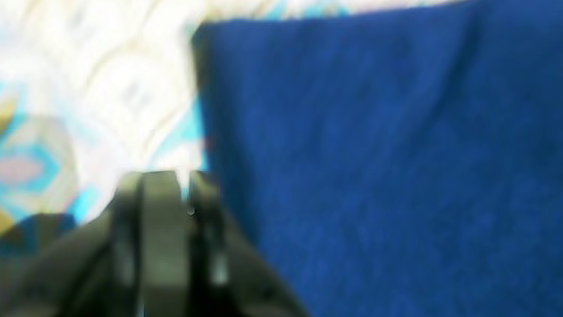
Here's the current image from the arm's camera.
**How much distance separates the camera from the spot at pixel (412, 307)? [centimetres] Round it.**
25 cm

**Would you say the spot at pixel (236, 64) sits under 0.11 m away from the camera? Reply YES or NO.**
NO

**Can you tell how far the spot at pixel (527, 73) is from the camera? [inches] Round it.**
11 in

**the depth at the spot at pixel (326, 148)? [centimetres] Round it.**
23 cm

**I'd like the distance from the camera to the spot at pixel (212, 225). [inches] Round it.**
4 in

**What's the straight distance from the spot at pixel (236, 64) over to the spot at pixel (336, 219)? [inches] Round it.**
3 in

